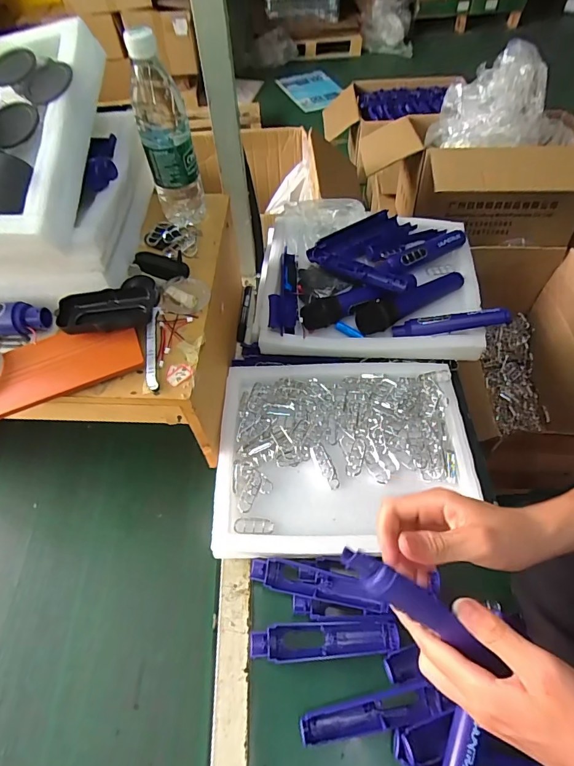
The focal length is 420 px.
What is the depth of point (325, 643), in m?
0.497
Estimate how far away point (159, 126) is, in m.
0.526
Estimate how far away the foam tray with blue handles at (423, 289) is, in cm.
74.6
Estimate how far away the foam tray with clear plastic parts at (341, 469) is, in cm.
62.0
